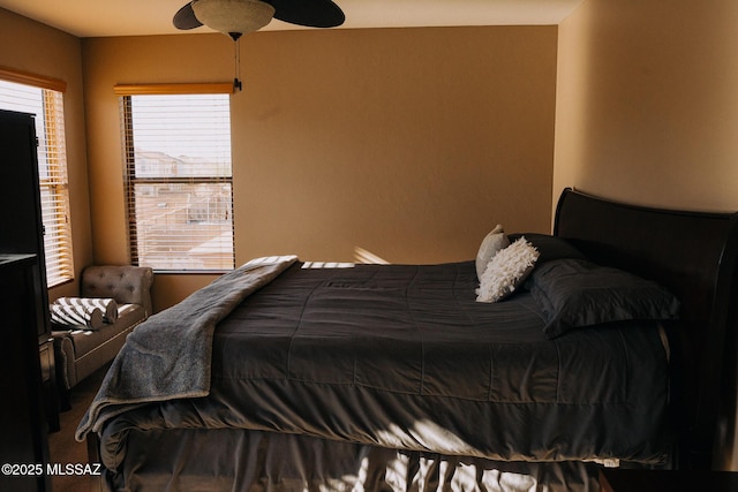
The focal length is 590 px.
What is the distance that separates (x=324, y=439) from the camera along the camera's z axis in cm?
221

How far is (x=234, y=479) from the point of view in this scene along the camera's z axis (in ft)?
7.22

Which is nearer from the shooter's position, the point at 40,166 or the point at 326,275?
the point at 326,275

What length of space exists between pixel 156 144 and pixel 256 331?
10.5 ft

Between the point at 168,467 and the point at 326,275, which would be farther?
the point at 326,275

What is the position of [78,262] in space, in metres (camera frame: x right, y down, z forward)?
(-2.40, 0.13, 4.85)

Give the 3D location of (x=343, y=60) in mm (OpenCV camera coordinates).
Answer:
(-210, -1506, 4746)

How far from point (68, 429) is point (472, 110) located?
11.8 feet

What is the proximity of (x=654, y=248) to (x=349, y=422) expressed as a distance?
144cm

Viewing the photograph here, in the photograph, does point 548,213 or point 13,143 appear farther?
point 548,213

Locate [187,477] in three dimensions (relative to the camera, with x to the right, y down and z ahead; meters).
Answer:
(-0.69, 0.88, 2.23)

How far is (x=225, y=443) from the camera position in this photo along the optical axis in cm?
225

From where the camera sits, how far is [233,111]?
4.87m

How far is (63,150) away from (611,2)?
410cm

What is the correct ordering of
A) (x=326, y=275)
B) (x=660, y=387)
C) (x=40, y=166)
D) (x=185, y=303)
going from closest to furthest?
1. (x=660, y=387)
2. (x=185, y=303)
3. (x=326, y=275)
4. (x=40, y=166)

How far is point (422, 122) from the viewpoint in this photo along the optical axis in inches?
187

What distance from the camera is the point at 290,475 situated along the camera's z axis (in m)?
2.21

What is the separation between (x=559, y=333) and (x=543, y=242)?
981 mm

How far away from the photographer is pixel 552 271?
266 centimetres

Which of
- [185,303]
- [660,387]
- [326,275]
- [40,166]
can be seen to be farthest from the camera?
[40,166]

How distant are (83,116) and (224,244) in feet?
5.19

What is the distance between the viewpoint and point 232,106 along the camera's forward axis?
4.86m

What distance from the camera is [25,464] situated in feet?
6.61
